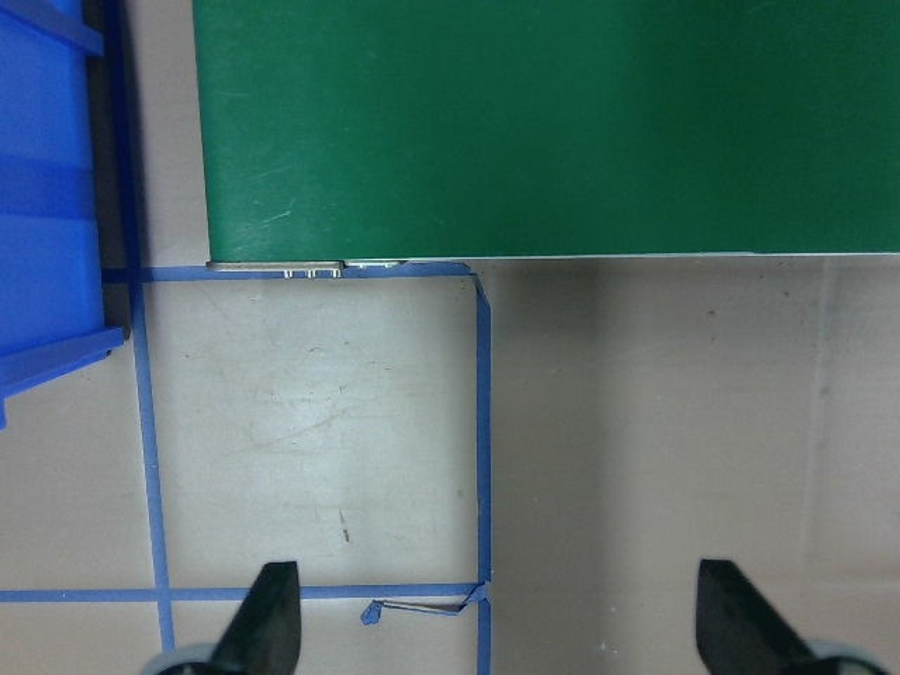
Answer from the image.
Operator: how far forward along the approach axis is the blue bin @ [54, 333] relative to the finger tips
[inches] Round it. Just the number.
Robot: 9
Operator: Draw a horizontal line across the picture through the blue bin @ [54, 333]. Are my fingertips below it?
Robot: yes
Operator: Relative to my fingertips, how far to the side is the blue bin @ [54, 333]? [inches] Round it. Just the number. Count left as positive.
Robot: 10
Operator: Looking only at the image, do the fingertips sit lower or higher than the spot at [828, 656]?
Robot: higher
